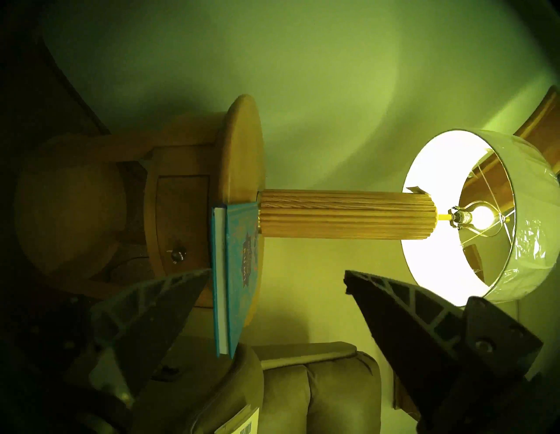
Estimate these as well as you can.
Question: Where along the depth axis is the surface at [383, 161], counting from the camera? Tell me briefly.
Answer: 0.86 m from the camera.

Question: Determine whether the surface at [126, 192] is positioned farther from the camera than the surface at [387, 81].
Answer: yes

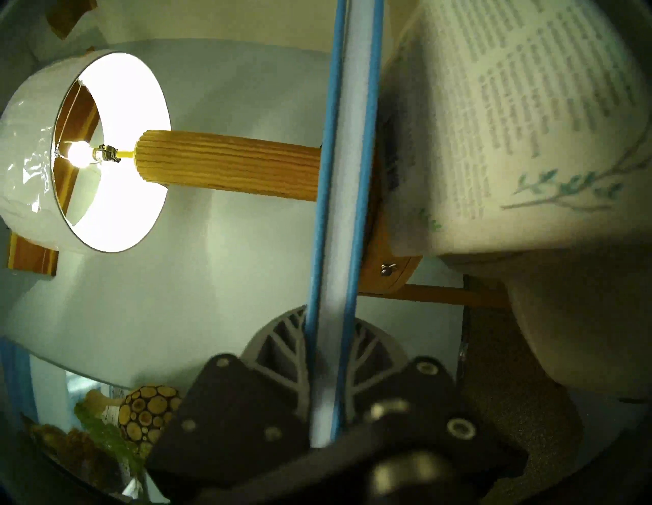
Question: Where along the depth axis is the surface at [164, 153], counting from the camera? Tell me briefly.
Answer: 0.47 m from the camera.

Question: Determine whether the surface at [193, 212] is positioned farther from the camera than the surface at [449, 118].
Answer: yes

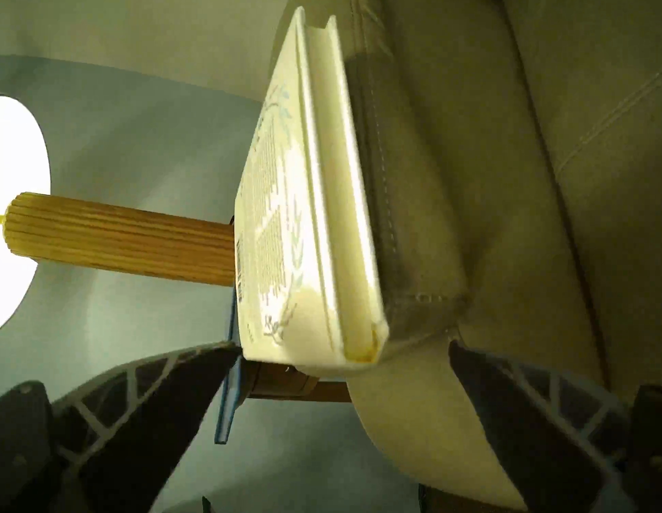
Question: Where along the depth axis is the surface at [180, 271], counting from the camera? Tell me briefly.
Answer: 0.58 m from the camera.

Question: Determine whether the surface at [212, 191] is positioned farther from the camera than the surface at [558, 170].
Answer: yes

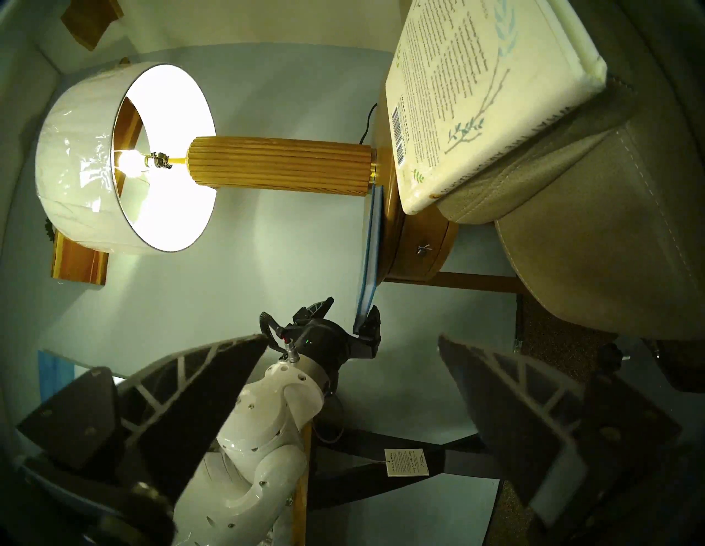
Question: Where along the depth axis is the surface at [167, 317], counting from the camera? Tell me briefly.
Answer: 0.89 m from the camera.

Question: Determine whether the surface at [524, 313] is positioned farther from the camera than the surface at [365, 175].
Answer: yes

